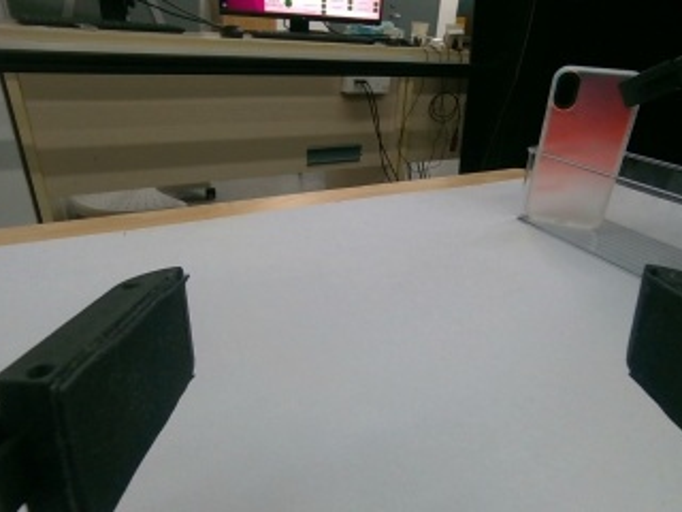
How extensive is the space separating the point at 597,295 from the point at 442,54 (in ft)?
4.713

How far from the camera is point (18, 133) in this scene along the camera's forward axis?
1174 millimetres

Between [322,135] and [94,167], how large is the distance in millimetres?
692

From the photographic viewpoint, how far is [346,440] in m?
0.208

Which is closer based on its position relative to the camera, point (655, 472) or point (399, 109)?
point (655, 472)

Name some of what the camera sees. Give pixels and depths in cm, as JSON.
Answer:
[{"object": "tray", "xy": [676, 214], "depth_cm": 39.4}, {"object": "case", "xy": [580, 150], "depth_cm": 41.6}]

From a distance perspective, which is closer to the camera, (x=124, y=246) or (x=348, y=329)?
(x=348, y=329)

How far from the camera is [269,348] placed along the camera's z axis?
0.874ft

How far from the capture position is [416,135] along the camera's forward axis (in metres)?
1.715

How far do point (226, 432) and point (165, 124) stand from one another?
4.220ft

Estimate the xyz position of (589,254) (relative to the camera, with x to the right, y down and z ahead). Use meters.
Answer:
(0.220, -0.001, 0.399)

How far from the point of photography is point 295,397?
231mm

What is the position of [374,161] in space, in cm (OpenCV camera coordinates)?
(12.2, -34.7, 169.5)

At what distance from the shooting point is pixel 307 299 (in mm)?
316

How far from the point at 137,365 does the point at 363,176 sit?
5.463 ft

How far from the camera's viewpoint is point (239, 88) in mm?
1373

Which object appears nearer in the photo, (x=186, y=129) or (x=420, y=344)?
(x=420, y=344)

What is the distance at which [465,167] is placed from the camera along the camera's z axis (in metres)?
1.631
